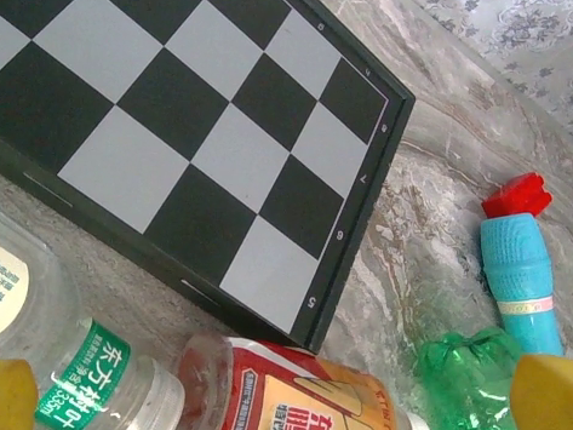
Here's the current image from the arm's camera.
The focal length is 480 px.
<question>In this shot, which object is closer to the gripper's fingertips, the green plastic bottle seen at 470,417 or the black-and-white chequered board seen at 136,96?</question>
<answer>black-and-white chequered board</answer>
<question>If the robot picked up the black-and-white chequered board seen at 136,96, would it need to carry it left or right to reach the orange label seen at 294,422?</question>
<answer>right</answer>
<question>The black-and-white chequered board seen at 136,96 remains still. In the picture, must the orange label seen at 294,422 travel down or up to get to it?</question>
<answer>up</answer>
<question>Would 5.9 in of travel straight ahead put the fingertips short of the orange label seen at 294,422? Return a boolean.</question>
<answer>False</answer>
